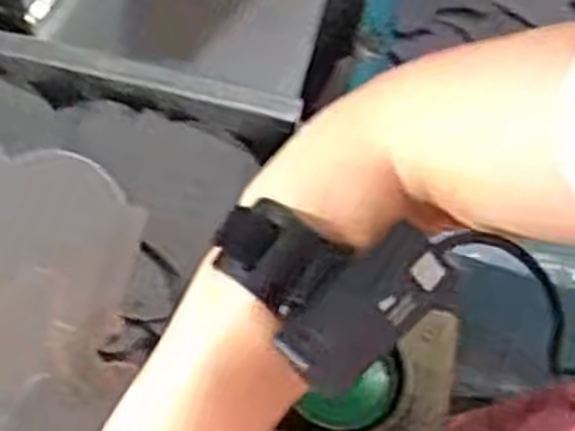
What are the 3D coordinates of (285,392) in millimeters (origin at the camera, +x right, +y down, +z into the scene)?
(-1, 70, 399)

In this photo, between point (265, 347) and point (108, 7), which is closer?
point (265, 347)

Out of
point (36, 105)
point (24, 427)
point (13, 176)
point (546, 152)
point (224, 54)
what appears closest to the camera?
point (546, 152)

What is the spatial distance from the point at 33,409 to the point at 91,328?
5.6 cm

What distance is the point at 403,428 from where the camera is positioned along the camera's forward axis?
2.166 feet

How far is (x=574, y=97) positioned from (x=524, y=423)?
0.791 feet

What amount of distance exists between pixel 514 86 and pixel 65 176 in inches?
11.10

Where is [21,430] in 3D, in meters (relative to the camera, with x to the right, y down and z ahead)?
(-0.134, 0.108, 0.496)

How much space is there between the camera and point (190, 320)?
0.411m

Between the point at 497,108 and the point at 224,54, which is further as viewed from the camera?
the point at 224,54

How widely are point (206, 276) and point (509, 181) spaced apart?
12.8cm

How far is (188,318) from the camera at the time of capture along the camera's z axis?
413 mm

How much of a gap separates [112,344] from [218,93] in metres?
0.181

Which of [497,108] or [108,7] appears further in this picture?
[108,7]

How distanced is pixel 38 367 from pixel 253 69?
1.010ft

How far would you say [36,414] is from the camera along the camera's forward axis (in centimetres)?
50.4

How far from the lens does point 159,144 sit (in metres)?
0.625

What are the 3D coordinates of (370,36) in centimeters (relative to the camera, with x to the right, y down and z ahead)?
(11.3, -24.4, 135.6)

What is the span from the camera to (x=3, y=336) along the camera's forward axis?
0.518m

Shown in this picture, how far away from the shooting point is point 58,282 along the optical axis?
0.541 metres

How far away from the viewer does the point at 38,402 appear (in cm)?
51.0

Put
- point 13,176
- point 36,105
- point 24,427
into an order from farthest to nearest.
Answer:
point 36,105 → point 13,176 → point 24,427

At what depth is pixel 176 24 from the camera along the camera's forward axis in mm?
757
